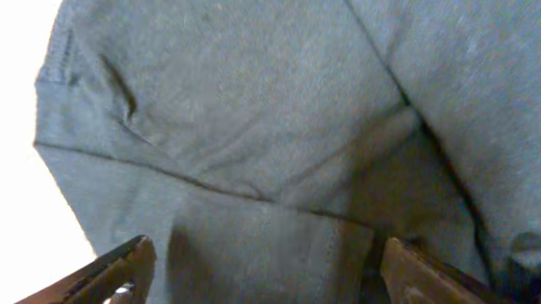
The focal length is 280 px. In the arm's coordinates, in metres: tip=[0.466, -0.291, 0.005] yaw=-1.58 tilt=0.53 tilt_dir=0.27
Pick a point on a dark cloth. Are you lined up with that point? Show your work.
Dark cloth: pixel (271, 132)
Going straight down, the gripper lands at: (272, 243)
Offset right in the picture: about 0.000 m
Offset up in the picture: about 0.044 m
Picture right, in the arm's axes = (cos(yaw), sin(yaw)) = (cos(-1.58), sin(-1.58)) = (-0.009, -1.000)
Picture up, in the arm's axes = (-sin(yaw), cos(yaw)) = (1.000, -0.009)
Move = offset right * picture right + offset up * picture up = 0.000 * (-0.009, -1.000) + 0.044 * (1.000, -0.009) = (0.044, 0.000) m
Target = tip + move = (0.466, -0.291) + (0.044, 0.000) = (0.510, -0.291) m
Distance to move = sqrt(0.044^2 + 0.000^2) = 0.044 m
Lined up (within 0.02 m)? 0.044 >= 0.02, so no
